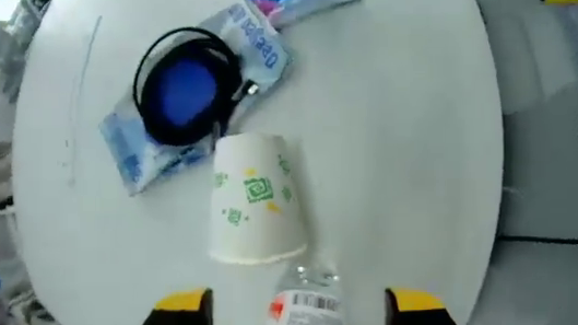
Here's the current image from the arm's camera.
Query: The paper cup — how wide is it in reality? (in inches)
Result: 2.4
Query: checking depth order, the paper cup or the light blue packet nearer the camera?
Result: paper cup
Query: Please tell me the depth of the white round table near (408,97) as seen from the camera. (in inches)
Result: 6.9
